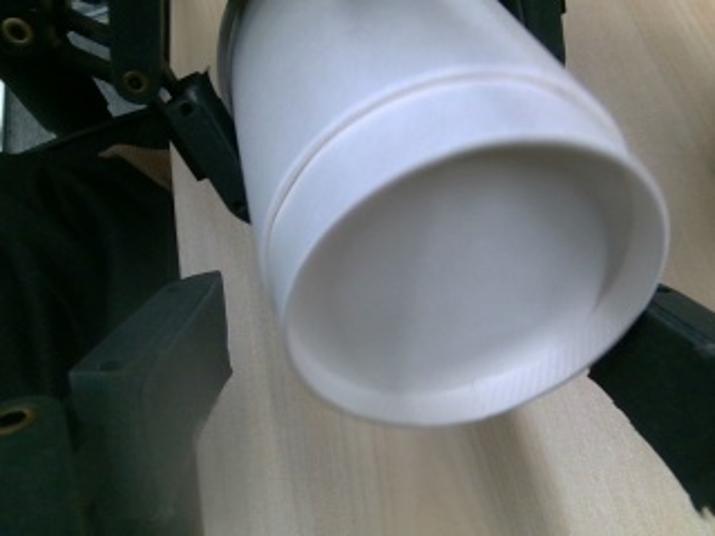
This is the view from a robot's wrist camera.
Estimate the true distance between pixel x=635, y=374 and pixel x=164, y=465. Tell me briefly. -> 7.5 cm or so.
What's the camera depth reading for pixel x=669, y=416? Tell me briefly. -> About 7.4 cm from the camera.
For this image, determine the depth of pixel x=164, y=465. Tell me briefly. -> Somewhere near 6.6 cm.
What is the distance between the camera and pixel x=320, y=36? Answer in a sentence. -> Its depth is about 8.5 cm.
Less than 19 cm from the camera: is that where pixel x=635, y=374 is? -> yes
